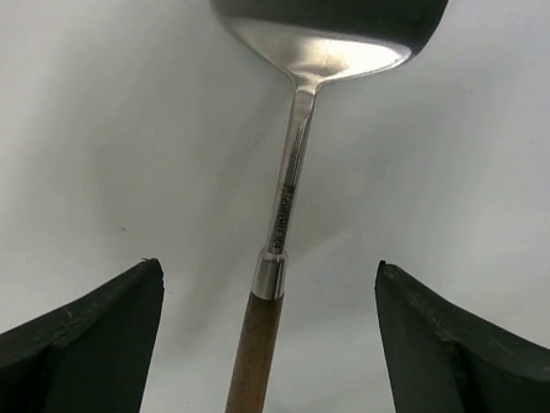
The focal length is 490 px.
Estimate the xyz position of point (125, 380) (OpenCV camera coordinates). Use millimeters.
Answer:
(-39, 45, 126)

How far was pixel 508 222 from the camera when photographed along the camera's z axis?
6.37 inches

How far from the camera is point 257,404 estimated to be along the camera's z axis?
0.168 meters

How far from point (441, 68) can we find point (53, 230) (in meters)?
0.151

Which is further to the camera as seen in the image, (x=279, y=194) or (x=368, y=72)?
(x=279, y=194)

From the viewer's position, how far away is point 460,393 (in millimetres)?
81

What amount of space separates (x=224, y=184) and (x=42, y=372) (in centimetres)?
9.3

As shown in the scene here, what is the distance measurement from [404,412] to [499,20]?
0.330 ft

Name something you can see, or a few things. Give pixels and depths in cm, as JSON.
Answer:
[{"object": "spatula", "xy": [283, 195], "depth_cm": 16.0}]

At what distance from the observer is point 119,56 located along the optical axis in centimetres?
13.9

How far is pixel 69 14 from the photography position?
0.434ft

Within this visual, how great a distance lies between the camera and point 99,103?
0.150 meters

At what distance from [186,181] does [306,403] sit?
0.507 feet

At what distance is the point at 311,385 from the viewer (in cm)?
24.5

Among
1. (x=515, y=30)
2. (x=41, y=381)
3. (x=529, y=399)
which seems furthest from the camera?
(x=515, y=30)

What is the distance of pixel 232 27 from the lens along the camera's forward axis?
5.01 inches

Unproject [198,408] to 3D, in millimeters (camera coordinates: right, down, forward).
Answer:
(-43, 115, 276)

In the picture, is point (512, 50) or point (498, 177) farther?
point (498, 177)
